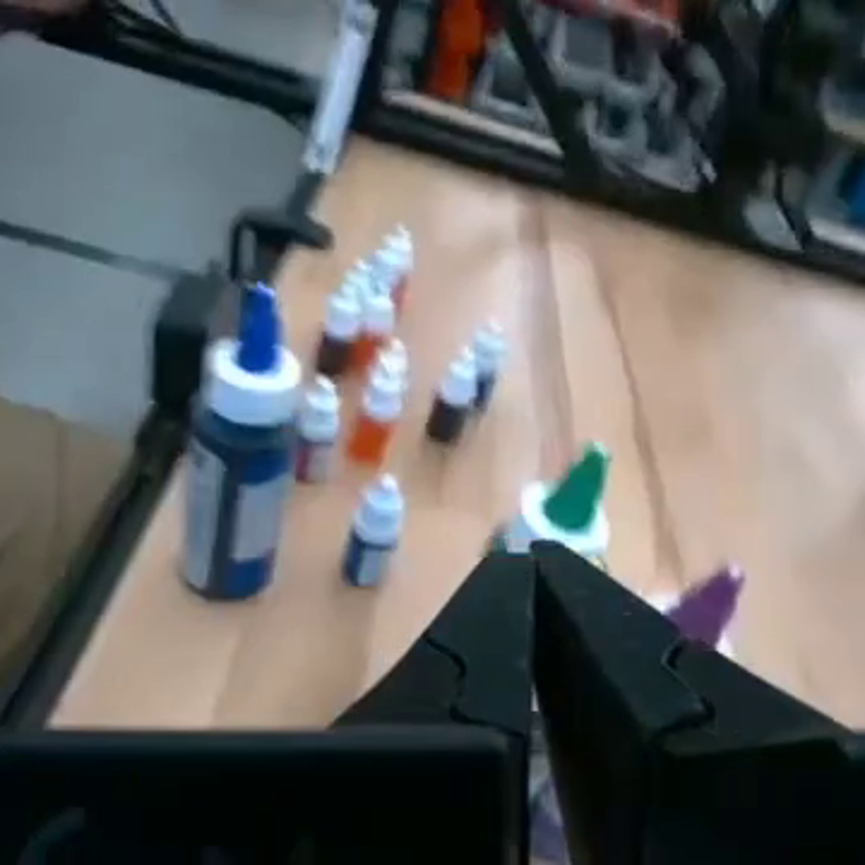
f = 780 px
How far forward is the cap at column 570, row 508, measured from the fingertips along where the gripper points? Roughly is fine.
Around 100 millimeters forward.
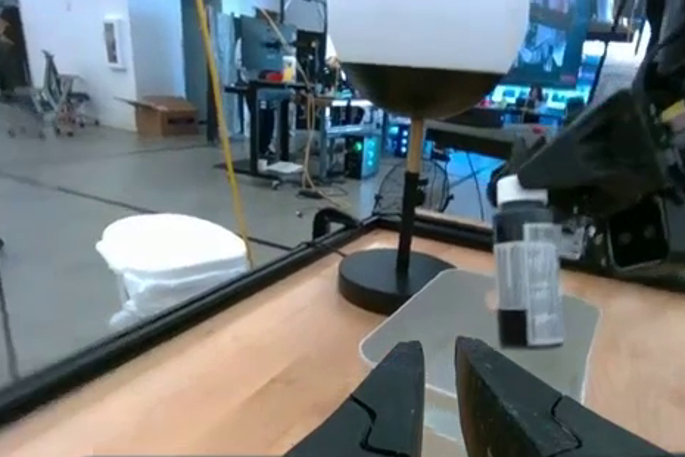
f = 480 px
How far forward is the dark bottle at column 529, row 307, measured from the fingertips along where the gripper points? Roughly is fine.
Around 132 millimeters forward.
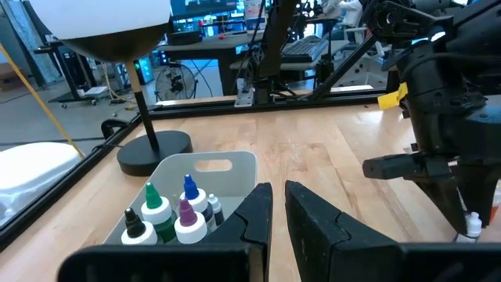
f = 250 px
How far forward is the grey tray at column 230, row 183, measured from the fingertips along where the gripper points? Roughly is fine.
Around 253 millimeters forward.
